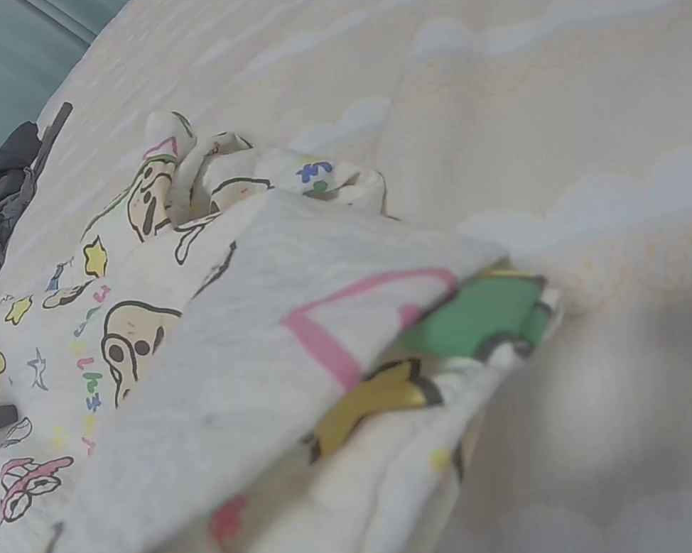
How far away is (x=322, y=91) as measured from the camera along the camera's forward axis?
0.167m

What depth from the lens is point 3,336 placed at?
0.154 metres

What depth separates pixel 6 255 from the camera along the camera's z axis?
43.4 centimetres

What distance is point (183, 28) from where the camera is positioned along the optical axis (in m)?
0.351

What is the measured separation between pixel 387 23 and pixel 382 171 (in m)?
0.091

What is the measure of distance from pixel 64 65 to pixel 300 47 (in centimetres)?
172.7

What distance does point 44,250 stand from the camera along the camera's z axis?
306 mm

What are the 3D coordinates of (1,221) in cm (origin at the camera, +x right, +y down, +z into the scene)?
(-61.3, -11.7, 47.3)

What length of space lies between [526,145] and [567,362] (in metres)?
0.063

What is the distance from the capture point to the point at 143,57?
0.399 metres

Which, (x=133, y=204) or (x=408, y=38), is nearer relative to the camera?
(x=408, y=38)

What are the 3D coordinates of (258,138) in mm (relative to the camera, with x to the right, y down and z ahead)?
(-41, -70, 176)

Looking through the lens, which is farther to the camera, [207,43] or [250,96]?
[207,43]

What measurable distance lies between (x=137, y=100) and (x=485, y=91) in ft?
1.144

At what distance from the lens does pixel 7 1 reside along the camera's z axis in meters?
0.834

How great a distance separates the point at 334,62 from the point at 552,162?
0.382ft

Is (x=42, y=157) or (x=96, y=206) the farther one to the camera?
(x=42, y=157)

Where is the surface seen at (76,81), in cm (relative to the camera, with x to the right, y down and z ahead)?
(-69.2, -56.2, 75.8)

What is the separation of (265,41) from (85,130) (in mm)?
379

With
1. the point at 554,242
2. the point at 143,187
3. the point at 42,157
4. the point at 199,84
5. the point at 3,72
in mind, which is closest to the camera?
the point at 554,242

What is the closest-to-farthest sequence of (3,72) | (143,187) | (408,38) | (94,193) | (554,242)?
(554,242) < (408,38) < (143,187) < (94,193) < (3,72)

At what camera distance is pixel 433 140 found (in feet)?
0.405

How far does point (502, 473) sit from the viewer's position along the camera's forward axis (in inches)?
3.09
